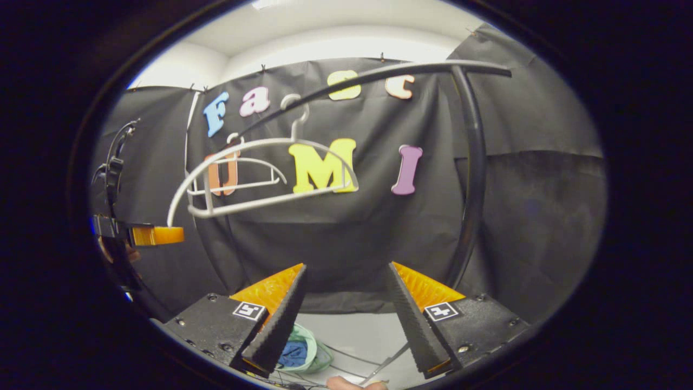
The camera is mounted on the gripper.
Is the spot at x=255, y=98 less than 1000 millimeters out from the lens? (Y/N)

Y.

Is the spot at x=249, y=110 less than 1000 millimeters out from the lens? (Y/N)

Y.

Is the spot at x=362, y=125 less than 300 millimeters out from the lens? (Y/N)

N.

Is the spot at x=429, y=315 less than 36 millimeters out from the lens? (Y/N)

N.

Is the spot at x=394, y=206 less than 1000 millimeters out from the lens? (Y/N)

Y.

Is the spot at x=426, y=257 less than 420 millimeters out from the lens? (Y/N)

N.

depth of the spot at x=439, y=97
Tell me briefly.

About 502 millimeters.

